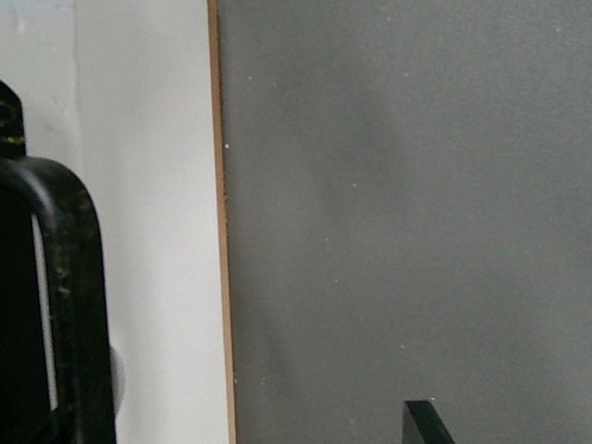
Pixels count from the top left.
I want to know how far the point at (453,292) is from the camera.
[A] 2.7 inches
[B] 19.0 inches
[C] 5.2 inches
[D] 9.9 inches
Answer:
[D] 9.9 inches
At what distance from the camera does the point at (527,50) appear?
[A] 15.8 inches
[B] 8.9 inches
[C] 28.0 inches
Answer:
[B] 8.9 inches
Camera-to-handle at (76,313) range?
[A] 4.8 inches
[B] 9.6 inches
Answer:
[A] 4.8 inches
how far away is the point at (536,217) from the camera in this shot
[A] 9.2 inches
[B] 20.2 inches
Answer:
[A] 9.2 inches
